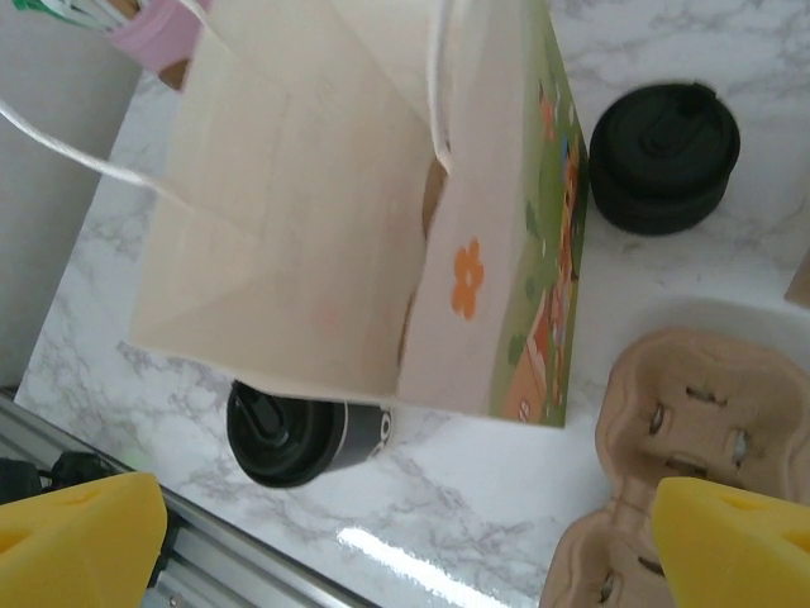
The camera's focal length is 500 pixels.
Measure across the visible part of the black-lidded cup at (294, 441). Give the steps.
Actual size ≈ 10.7 cm
Opposite edges: (227, 429), (372, 455)
Apparent size = √((372 − 227)² + (455 − 429)²) = 147 px
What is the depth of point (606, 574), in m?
0.303
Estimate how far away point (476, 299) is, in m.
0.166
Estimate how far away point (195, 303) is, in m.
0.200
